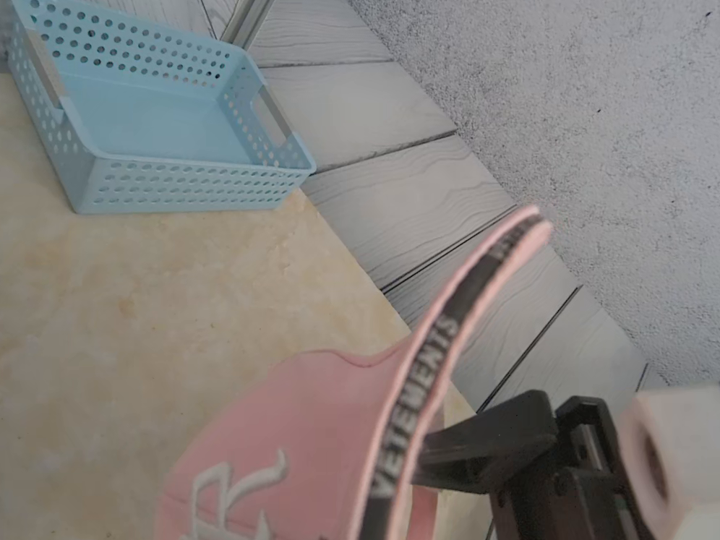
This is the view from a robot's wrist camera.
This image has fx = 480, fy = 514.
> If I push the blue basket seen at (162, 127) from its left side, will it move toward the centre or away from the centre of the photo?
Toward the centre.
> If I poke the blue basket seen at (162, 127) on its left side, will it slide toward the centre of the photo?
Yes.
